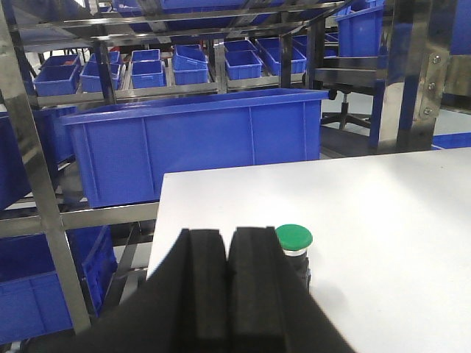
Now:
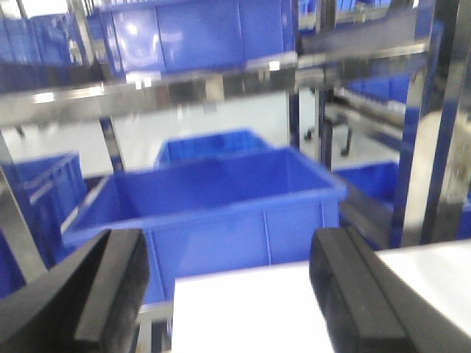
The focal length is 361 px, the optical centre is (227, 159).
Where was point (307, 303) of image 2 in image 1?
[286, 183]
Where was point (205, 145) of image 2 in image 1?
hidden
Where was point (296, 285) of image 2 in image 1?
[277, 173]
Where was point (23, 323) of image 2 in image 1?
on the gripper
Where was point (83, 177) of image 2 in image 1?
hidden
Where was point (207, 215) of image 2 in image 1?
[196, 107]
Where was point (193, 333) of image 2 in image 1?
[179, 201]
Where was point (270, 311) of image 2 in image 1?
[251, 188]
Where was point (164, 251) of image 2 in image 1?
[155, 141]
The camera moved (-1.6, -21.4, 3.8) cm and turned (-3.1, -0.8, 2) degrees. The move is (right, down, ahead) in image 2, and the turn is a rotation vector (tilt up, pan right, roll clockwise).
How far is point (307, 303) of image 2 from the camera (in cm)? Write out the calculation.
In image 1: (286, 183)
Lens distortion: small
Corrected for the turn = (286, 183) rotated by (3.1, 0.8, -2) degrees = (292, 161)
Parallax in y = 161 - 303 = -142 px
Pixels from centre = 161 - 159 = 2 px
Depth = (focal length × move down - pixels from centre × move ahead) / parallax = (361 × (-21.4) - 2 × 3.8) / (-142) = (-7725.4 - 7.6) / (-142) = -7733 / (-142) = 54.5 cm
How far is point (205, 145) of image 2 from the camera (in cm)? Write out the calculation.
In image 1: hidden, so can't triangulate
Estimated depth ≈ 135.1 cm
